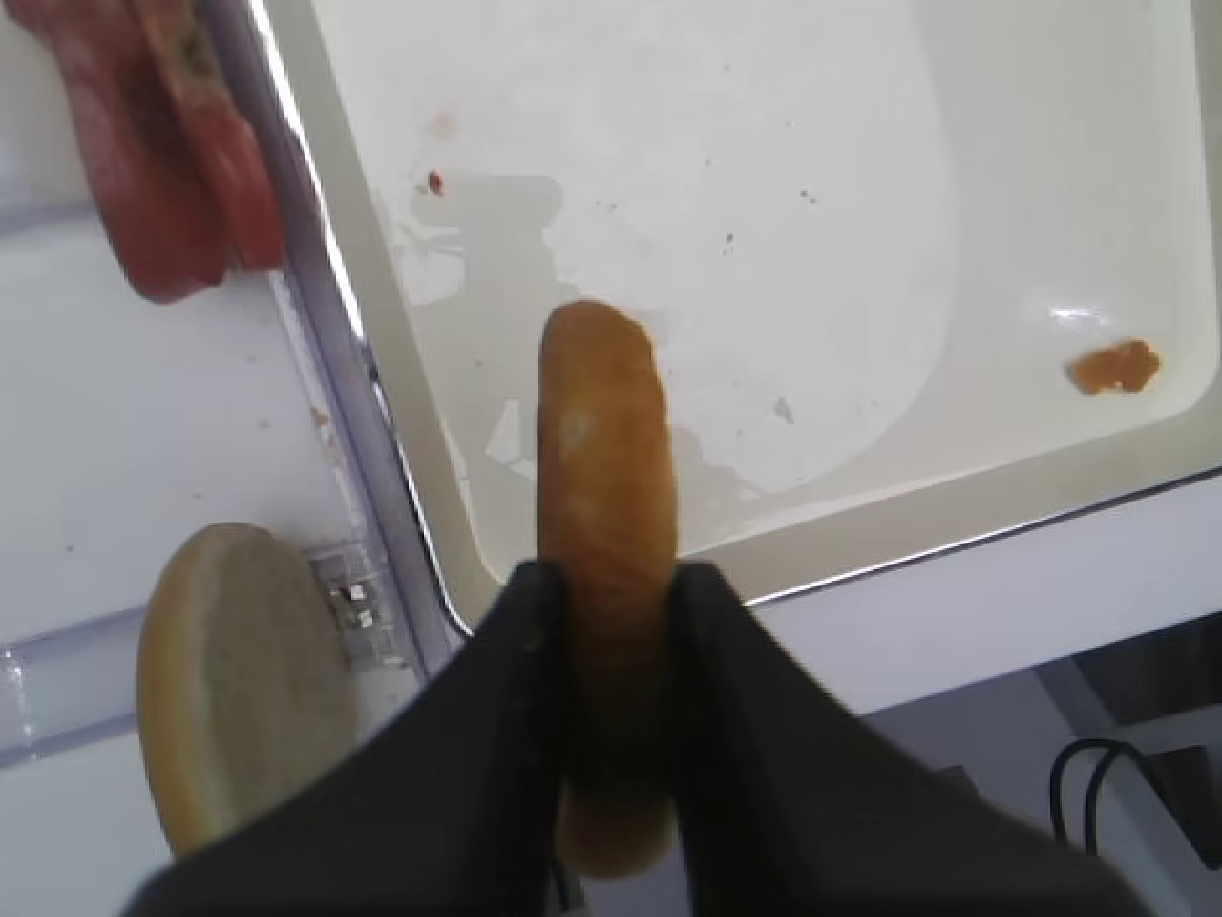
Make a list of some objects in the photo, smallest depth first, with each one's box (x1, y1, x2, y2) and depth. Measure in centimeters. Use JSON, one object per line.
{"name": "small brown food piece", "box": [537, 302, 678, 879], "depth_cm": 10.8}
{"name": "red sausage", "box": [132, 0, 284, 269], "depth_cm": 18.7}
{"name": "red sausage", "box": [6, 0, 229, 302], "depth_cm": 19.3}
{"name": "bread bun", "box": [137, 523, 357, 856], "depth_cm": 19.9}
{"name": "white tray", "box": [271, 0, 1222, 617], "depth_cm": 26.9}
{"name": "small brown food piece", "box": [1069, 338, 1161, 395], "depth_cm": 28.1}

